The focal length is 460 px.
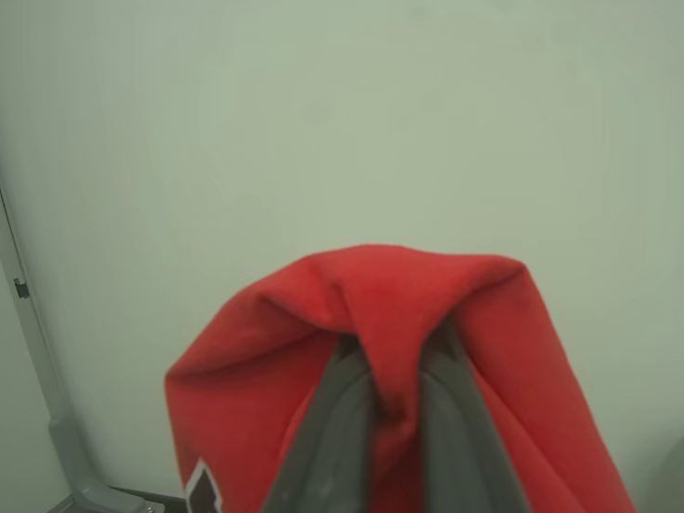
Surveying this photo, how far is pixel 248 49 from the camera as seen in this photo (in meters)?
0.59

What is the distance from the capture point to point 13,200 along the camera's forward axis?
862mm

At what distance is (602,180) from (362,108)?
284mm

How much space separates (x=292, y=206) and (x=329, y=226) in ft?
0.19

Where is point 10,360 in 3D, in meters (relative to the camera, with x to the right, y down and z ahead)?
(-0.568, 0.180, 0.868)

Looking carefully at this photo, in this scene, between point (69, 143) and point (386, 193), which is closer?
point (386, 193)

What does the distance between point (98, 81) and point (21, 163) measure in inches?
9.11

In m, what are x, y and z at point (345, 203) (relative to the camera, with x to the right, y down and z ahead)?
(0.006, -0.068, 0.600)

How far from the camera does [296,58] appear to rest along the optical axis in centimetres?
56.8

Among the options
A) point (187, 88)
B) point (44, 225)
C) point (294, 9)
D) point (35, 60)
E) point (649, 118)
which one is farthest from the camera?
point (44, 225)

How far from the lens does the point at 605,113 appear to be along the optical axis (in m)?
0.44

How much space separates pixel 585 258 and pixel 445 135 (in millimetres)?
213

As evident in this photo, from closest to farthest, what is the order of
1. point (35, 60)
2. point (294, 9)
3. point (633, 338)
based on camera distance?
point (633, 338), point (294, 9), point (35, 60)

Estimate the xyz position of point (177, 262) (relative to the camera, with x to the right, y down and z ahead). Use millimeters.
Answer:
(-247, 9, 747)

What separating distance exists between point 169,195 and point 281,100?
0.24 meters

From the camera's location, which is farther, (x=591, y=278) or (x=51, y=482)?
(x=51, y=482)

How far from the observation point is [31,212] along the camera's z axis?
851 millimetres

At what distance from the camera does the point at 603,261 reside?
1.578 feet

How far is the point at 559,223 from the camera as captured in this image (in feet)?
1.61

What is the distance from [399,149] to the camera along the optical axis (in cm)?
54.8

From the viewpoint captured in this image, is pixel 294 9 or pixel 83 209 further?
pixel 83 209

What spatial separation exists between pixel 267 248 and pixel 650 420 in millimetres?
550

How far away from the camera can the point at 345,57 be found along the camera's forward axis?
541 millimetres
